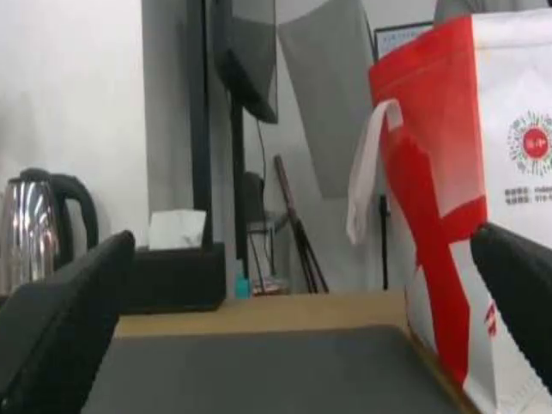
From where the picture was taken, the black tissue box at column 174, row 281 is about 84 centimetres away.
